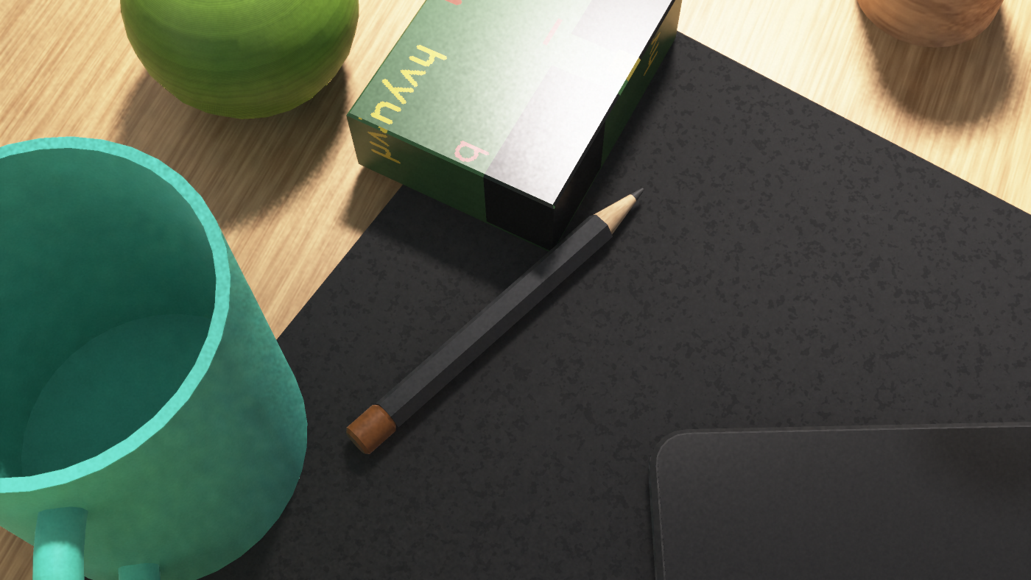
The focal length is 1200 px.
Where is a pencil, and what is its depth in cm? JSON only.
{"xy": [486, 327], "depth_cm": 34.3}
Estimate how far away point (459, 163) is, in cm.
34.3
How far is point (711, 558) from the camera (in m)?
0.315
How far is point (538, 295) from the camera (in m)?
0.350
